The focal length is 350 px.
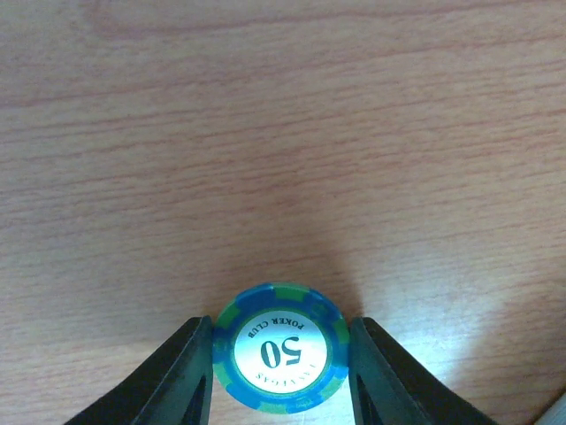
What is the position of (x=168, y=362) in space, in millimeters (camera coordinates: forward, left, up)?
(66, 21, -29)

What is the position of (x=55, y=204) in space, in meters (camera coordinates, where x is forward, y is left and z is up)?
(0.091, 0.060, 0.002)

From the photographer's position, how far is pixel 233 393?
93mm

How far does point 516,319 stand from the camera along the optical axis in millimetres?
95

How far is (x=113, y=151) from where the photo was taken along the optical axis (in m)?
0.088

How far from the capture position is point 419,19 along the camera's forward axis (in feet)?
0.263

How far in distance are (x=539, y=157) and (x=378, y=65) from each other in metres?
0.047

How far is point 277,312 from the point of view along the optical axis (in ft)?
0.292

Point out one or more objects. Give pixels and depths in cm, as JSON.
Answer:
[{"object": "blue chip", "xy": [280, 350], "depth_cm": 9.0}]

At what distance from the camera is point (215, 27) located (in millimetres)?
82

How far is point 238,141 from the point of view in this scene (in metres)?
0.087

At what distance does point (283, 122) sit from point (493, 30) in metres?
0.054

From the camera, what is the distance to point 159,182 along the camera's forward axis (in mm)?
90

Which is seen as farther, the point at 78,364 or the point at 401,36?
the point at 78,364

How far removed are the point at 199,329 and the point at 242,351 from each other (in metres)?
0.015

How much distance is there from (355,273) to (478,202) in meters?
0.037
